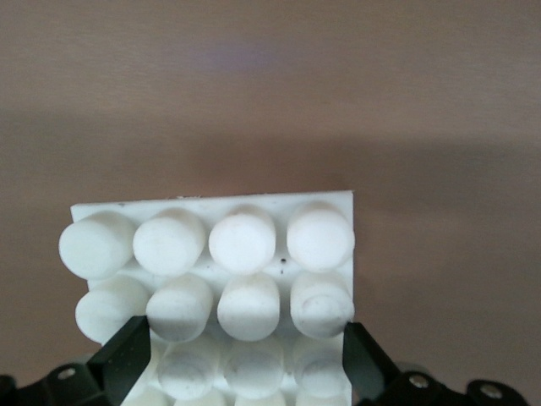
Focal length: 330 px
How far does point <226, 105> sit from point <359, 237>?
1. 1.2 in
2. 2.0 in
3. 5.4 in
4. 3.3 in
4
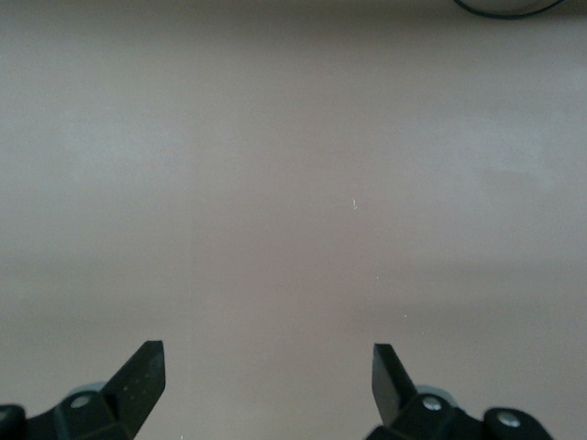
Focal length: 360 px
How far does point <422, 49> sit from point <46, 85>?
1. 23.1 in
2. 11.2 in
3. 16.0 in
1
